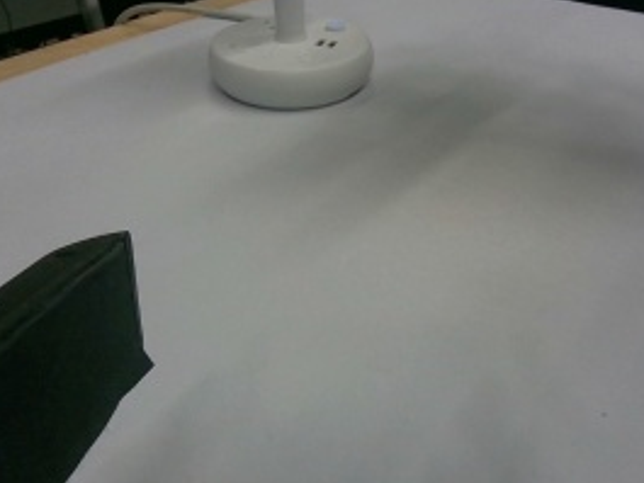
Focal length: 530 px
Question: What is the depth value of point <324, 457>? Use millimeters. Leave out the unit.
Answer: 172

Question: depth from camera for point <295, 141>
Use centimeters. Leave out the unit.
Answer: 32.7

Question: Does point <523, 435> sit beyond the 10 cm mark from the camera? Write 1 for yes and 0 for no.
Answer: 1

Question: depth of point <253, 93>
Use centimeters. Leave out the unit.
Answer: 35.3

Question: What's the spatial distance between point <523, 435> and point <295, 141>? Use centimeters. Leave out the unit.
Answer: 21.5

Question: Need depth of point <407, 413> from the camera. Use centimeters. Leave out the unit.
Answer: 18.3

